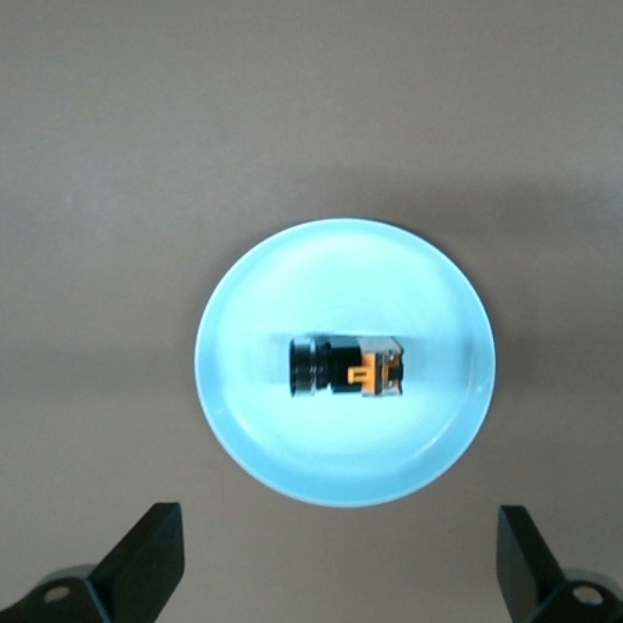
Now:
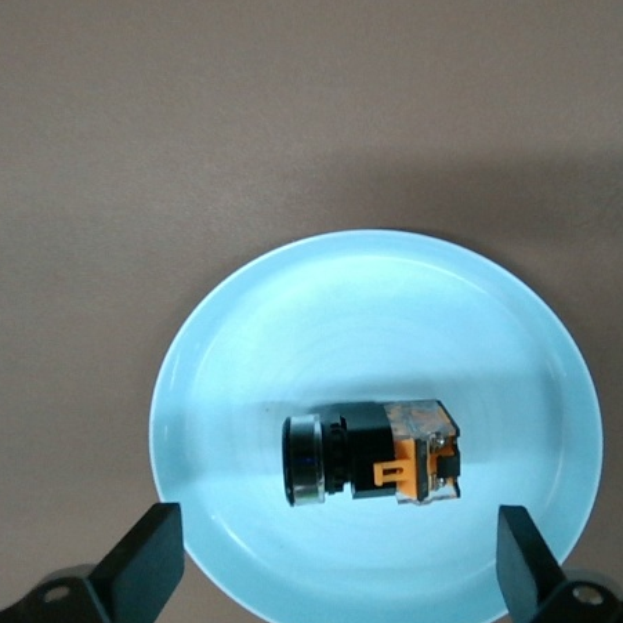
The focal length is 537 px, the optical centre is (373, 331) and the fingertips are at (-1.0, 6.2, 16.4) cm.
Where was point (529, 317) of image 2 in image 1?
[454, 284]
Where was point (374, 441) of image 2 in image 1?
[349, 355]
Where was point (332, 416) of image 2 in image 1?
[321, 340]
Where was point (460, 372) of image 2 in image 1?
[407, 318]
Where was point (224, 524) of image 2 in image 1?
[242, 419]
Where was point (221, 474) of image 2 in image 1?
[240, 383]
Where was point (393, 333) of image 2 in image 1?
[364, 289]
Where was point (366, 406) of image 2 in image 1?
[344, 336]
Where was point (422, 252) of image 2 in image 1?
[386, 236]
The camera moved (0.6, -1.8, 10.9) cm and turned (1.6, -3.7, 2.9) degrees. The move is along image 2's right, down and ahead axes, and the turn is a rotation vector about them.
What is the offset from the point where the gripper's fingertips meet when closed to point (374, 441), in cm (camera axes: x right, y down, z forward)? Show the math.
In image 1: (349, 355)
Lens distortion: small
With the camera's turn undone = (349, 355) rotated by (-1.6, 3.7, -2.9) degrees = (385, 370)
Disparity in y = 370 - 441 = -71 px
Pixels from centre = 370 - 331 = 39 px
Depth = (focal length * move down - pixels from centre * move ahead) / disparity = (537 * (-1.8) - 39 * 10.9) / (-71) = (-966.6 - 425.1) / (-71) = -1391.7 / (-71) = 19.6 cm
Right of the camera = (x - centre x) * depth / focal length = (374 - 373) * 19.6 / 537 = 0.0 cm
Down from the camera = (y - centre y) * depth / focal length = (441 - 331) * 19.6 / 537 = 4.0 cm
Offset = (right, down, depth) - fingertips = (0.0, 4.0, 19.6) - (-1.0, 6.2, 16.4) = (1.0, -2.2, 3.2) cm
Would closing now pinch that exact spot? no
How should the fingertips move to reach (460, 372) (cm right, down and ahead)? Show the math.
In image 1: (407, 318)
Lens distortion: small
With the camera's turn undone = (407, 318) rotated by (-1.6, 3.7, -2.9) degrees = (442, 330)
Disparity in y = 330 - 372 = -42 px
Pixels from centre = 330 - 331 = -1 px
Depth = (focal length * move down - pixels from centre * move ahead) / disparity = (537 * (-1.8) - (-1) * 10.9) / (-42) = (-966.6 - (-10.9)) / (-42) = -955.7 / (-42) = 22.8 cm
Right of the camera = (x - centre x) * depth / focal length = (460 - 373) * 22.8 / 537 = 3.7 cm
Down from the camera = (y - centre y) * depth / focal length = (372 - 331) * 22.8 / 537 = 1.7 cm
Offset = (right, down, depth) - fingertips = (3.7, 1.7, 22.8) - (-1.0, 6.2, 16.4) = (4.7, -4.5, 6.4) cm
Would closing now pinch that exact spot? no
